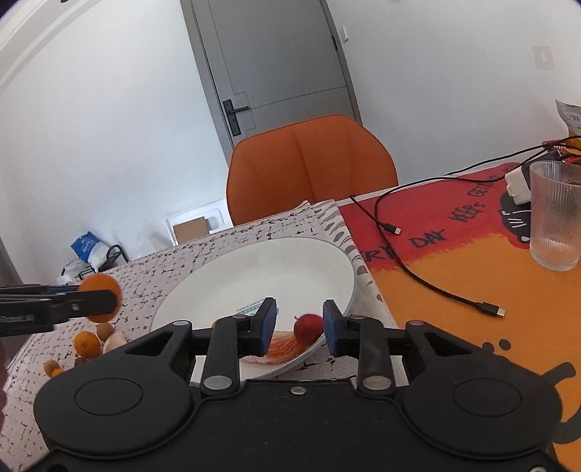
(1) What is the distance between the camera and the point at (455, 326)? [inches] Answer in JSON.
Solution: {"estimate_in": 7.6}
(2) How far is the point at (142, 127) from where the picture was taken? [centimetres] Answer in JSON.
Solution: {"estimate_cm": 147.0}
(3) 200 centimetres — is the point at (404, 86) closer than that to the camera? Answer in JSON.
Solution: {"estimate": true}
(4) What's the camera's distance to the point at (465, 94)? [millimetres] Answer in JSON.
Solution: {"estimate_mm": 607}
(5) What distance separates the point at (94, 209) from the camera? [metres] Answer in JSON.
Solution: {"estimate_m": 1.637}
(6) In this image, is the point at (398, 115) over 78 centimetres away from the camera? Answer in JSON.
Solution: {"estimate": true}
